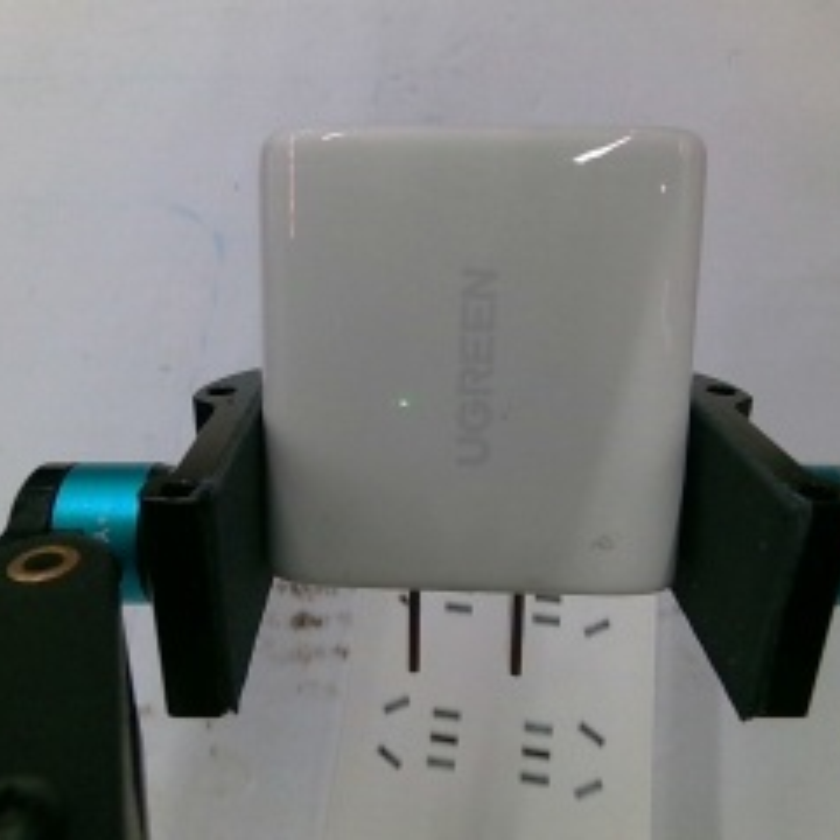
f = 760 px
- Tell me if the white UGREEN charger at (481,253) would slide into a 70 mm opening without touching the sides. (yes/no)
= Yes.
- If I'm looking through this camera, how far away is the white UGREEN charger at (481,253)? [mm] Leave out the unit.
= 90
